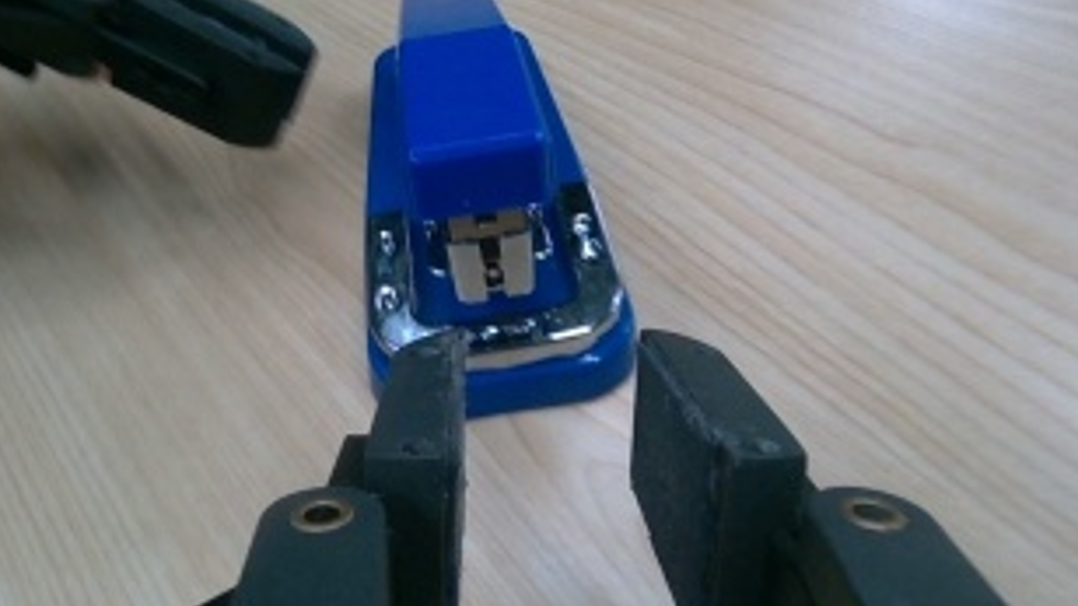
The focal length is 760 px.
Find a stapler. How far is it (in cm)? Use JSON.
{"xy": [491, 264], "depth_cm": 14.2}
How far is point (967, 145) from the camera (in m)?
0.198
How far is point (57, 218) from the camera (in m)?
0.215
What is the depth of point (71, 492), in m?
0.159
